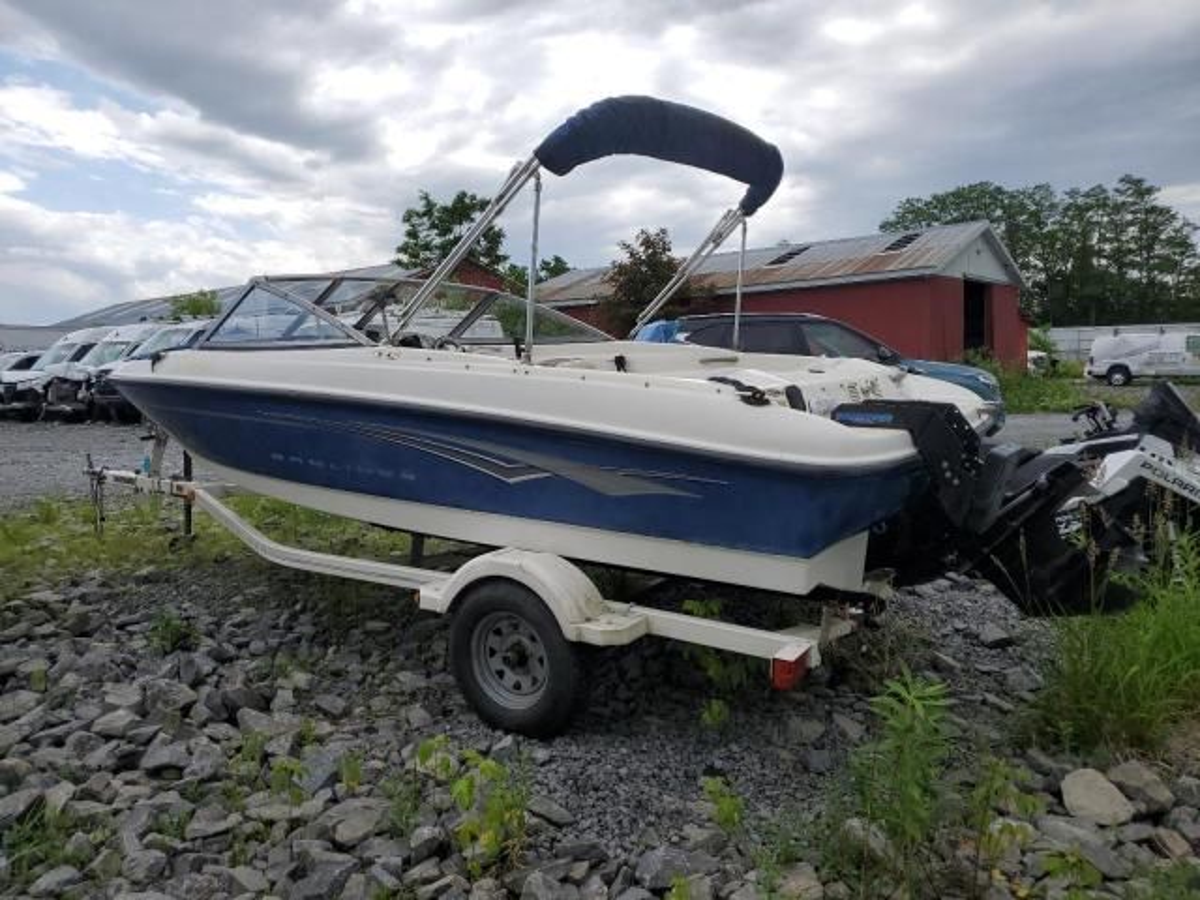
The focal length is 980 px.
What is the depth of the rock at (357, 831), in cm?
306.4
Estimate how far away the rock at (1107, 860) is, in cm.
278.7
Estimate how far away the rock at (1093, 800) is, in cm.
310.2
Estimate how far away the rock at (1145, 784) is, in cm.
312.1
